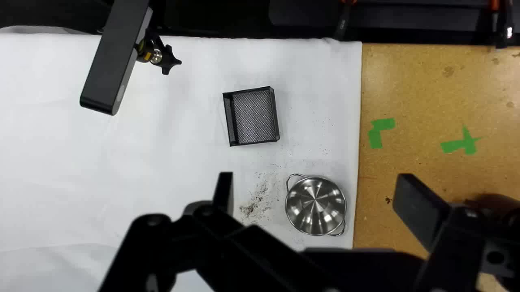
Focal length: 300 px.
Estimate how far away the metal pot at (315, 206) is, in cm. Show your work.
Actual size ≈ 12.7 cm
Edges: (285, 203), (346, 206)
Apparent size = √((346 - 285)² + (206 - 203)²) = 61 px
Depth = focal length · actual size / apparent size = 300 · 12.7 / 61 = 62.5 cm
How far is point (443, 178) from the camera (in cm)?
60.4
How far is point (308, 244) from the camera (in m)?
0.666
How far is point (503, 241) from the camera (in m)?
0.111
